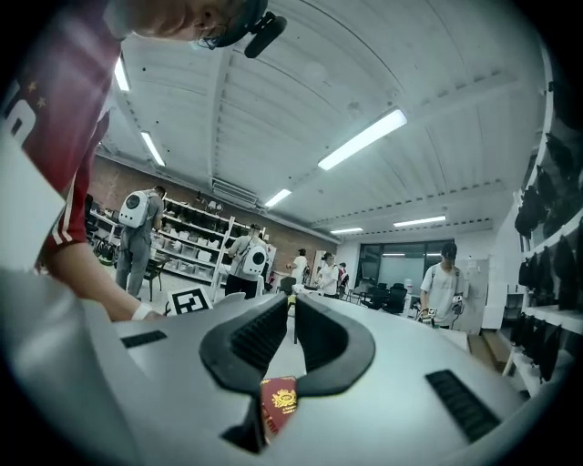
- Estimate the true distance between pixel (333, 200) and pixel (304, 185).
- 1.04 m.
- Which one's nearer, pixel (333, 200) or pixel (304, 185)?
- Pixel (304, 185).
- Estimate the real-world distance between pixel (405, 204) and pixel (352, 258).
- 3.04 m.
- Between pixel (202, 253) and pixel (313, 117), what's closest to the camera?
- Pixel (313, 117).
